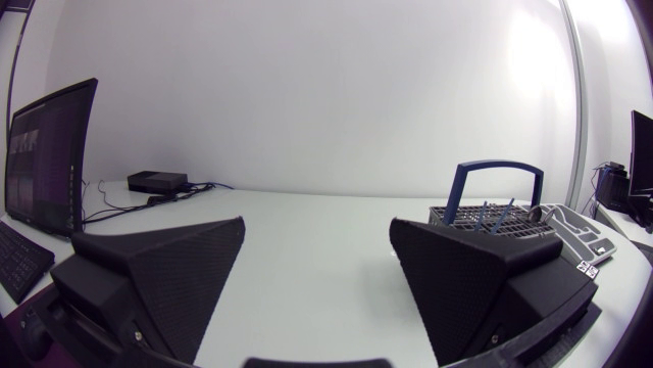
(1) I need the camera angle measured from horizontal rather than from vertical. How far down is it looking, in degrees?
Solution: 15°
